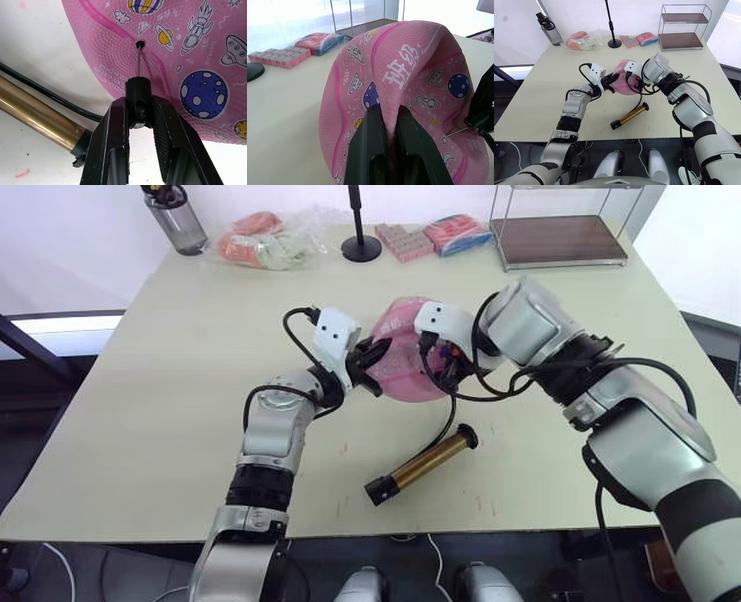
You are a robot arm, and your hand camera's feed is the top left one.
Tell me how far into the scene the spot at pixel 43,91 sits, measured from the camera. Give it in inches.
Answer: 6.8 in
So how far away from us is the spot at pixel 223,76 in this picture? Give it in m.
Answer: 0.077 m
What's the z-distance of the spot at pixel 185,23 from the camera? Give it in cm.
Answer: 9.2 cm
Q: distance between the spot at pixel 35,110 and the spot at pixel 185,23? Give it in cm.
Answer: 16.1 cm
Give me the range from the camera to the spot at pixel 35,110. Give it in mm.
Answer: 161 mm
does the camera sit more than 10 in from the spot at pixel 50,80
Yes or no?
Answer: No
